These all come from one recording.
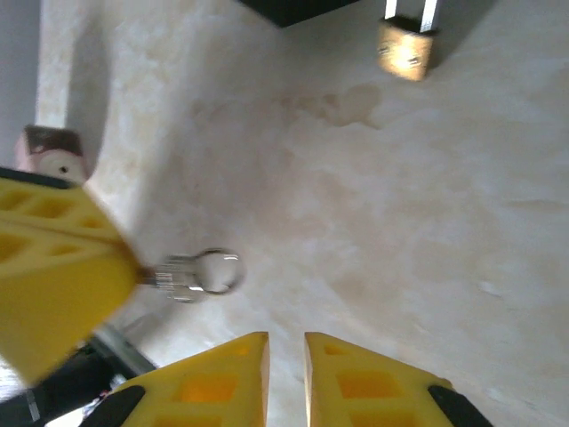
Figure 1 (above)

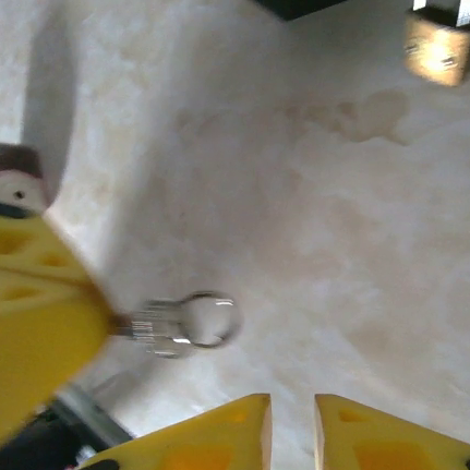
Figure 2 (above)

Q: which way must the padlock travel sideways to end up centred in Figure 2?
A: Left
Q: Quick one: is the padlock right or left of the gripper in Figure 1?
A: Right
